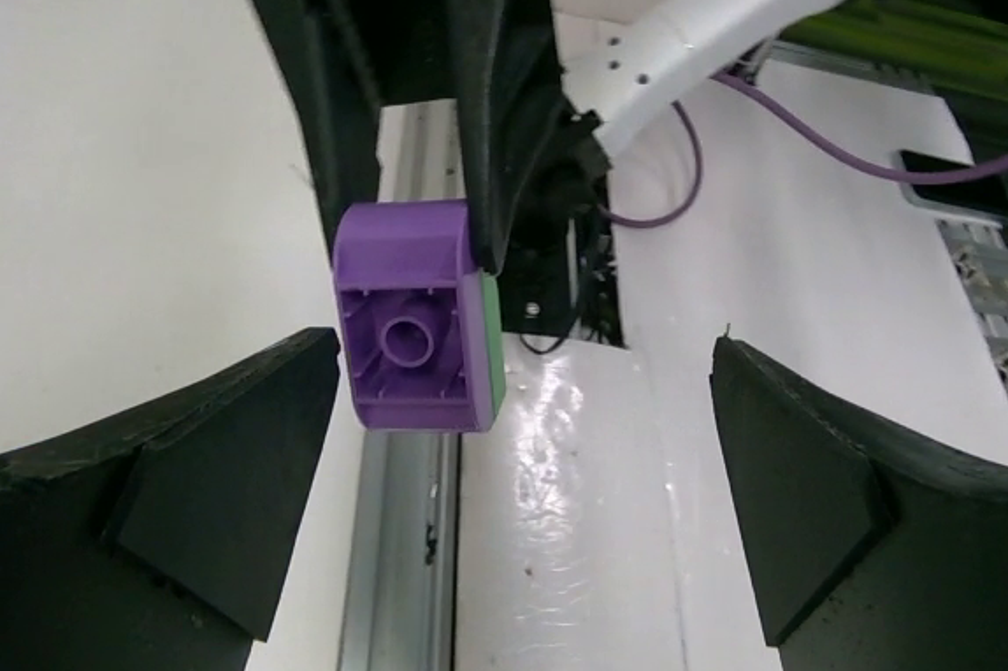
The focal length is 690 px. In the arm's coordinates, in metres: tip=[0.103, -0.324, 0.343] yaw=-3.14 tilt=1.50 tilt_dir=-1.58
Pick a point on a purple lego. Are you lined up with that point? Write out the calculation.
Purple lego: at (404, 271)
Going straight down, the gripper lands at: (490, 414)
Error right in the image ≈ -0.027 m
Error up in the image ≈ 0.021 m
Image right, in the arm's axes = (cos(yaw), sin(yaw)) = (cos(-3.14), sin(-3.14)) = (-1.000, -0.002)
Image up, in the arm's axes = (-sin(yaw), cos(yaw)) = (0.002, -1.000)
Move = error right × image right + error up × image up = -0.027 × (-1.000, -0.002) + 0.021 × (0.002, -1.000) = (0.027, -0.021) m
Target = tip + move = (0.103, -0.324) + (0.027, -0.021) = (0.130, -0.345) m
Distance to move = √(0.027² + (-0.021)²) = 0.034 m
Lined up (within 0.02 m)? 0.034 ≥ 0.02, so no
